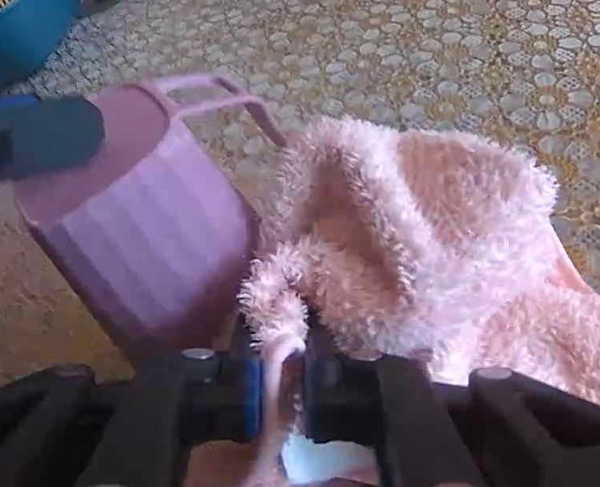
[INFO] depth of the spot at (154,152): 0.145 metres.
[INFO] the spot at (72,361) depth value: 0.252 metres.
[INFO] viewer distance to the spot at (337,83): 0.317 metres.
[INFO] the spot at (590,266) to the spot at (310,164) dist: 0.117 metres.
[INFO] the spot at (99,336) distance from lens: 0.257 metres.
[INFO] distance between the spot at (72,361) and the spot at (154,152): 0.148 metres.
